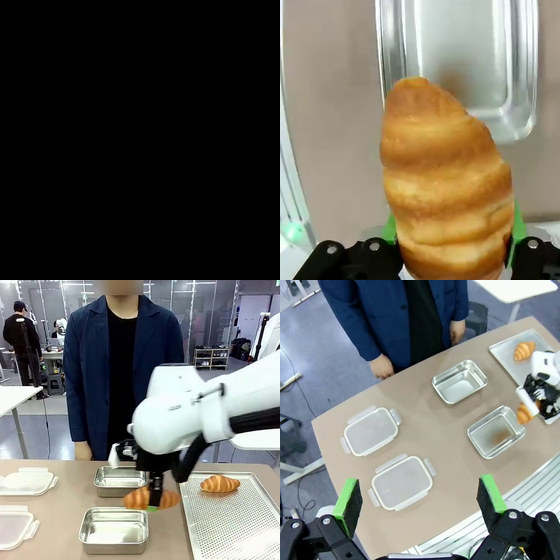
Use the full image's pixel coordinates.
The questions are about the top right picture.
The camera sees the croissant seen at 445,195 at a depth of 9.8 cm.
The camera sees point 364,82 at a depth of 27.5 cm.
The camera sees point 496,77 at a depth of 25.7 cm.
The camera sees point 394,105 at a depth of 10.6 cm.
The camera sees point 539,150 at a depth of 27.8 cm.
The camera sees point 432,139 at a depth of 9.9 cm.
